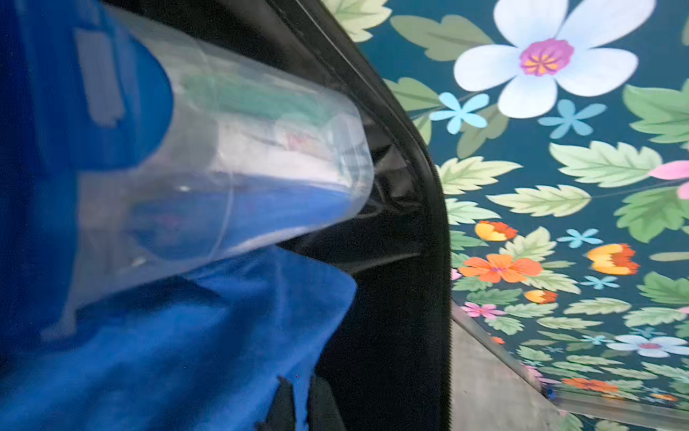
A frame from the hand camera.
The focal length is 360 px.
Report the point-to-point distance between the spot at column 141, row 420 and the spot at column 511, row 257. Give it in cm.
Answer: 37.8 cm
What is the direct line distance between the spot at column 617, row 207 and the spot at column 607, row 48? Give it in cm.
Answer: 15.4 cm
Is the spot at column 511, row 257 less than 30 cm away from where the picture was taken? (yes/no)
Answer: No
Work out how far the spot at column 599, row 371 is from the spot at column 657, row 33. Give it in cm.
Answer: 64.7 cm
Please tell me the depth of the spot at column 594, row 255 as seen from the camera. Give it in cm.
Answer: 37.7 cm
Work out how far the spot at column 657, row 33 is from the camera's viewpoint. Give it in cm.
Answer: 19.0 cm
